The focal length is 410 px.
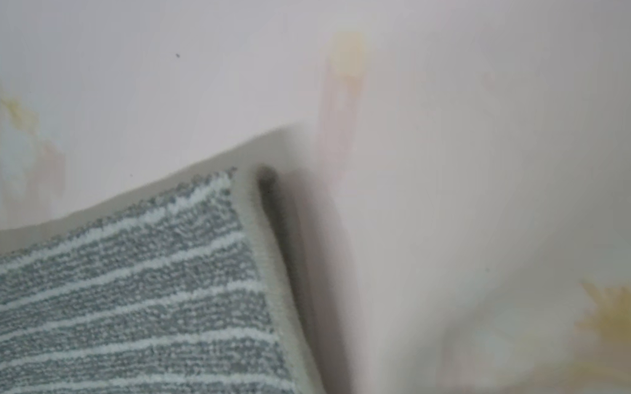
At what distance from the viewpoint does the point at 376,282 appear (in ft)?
0.338

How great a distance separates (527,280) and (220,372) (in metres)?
0.097

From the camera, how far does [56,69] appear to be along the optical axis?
0.564 feet

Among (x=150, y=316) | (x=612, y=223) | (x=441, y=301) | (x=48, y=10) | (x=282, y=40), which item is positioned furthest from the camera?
(x=48, y=10)

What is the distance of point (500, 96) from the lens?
0.084 metres

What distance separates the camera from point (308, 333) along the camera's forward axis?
11.6 cm

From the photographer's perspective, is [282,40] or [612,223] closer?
[612,223]

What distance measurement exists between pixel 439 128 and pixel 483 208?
1.9cm

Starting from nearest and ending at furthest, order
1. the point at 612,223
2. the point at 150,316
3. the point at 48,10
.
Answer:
the point at 612,223, the point at 150,316, the point at 48,10

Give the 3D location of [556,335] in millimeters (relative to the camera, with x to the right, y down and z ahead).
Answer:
(52, 28, 79)

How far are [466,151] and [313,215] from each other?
0.142ft

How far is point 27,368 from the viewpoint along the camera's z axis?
7.58 inches

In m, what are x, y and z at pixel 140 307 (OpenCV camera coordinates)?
(-0.057, 0.036, 0.150)

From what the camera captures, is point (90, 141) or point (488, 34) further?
point (90, 141)

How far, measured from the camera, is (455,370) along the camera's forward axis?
0.092 m

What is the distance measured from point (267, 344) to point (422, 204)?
0.198 ft

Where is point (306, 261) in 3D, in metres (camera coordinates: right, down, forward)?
(-0.002, 0.017, 0.114)

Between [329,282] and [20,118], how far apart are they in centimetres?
14.8

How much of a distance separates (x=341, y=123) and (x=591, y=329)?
0.236 feet

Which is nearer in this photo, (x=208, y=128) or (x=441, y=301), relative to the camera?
(x=441, y=301)

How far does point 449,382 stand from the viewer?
93 millimetres

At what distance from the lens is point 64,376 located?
0.179 metres

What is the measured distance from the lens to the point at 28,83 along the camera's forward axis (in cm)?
18.3
